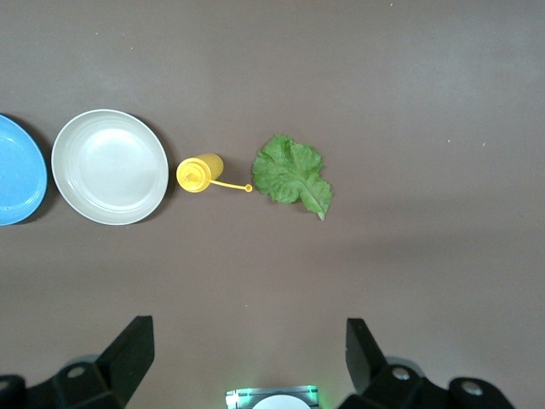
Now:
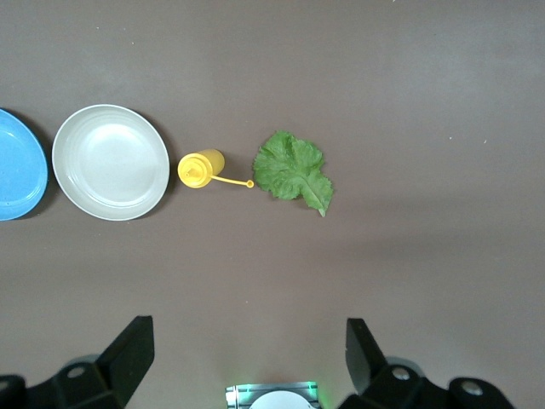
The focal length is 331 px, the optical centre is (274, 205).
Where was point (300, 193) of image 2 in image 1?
[299, 197]
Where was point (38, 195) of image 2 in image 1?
[38, 200]
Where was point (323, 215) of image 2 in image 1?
[322, 218]
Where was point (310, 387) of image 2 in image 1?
[310, 391]
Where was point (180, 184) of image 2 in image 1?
[178, 188]
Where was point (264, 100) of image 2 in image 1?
[262, 105]
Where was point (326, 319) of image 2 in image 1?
[326, 323]
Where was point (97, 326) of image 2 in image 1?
[97, 331]
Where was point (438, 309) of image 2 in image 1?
[438, 312]
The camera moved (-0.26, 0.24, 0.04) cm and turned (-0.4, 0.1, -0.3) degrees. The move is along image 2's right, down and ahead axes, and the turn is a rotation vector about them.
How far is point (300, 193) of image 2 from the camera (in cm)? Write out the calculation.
Same point in image 1: (299, 197)
Lens distortion: small
With the camera's turn undone = (299, 197) rotated by (0.4, -0.1, 0.3) degrees = (298, 195)
Disparity in x = 298 - 300 = -2 px, too small to triangulate
Depth ≈ 58.7 cm
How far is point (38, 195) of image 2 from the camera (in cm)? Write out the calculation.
Same point in image 1: (38, 200)
Lens distortion: small
With the camera's turn undone = (38, 200) rotated by (0.4, -0.1, 0.3) degrees = (37, 196)
Disparity in x = 37 - 38 = -1 px, too small to triangulate
Depth ≈ 56.4 cm
